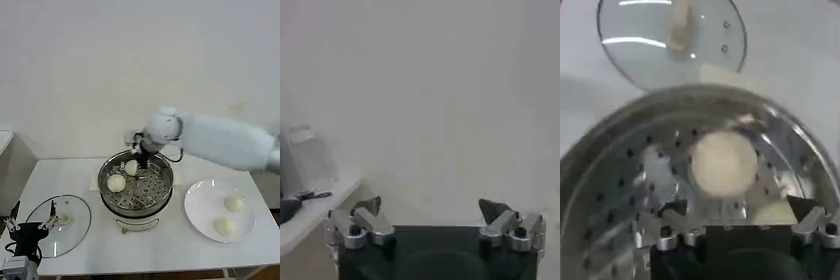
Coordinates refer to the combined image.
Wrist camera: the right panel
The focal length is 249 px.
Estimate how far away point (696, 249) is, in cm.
12.2
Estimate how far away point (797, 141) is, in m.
0.271
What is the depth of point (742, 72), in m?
0.512
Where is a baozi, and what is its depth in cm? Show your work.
Position in the image: (723, 161)
Opposite edges: (724, 130), (724, 197)
Apparent span = 197 - 130 = 67 px
Physical span ≈ 7.3 cm
Depth = focal length · physical span / apparent span = 249 · 7.3 / 67 = 27.1 cm
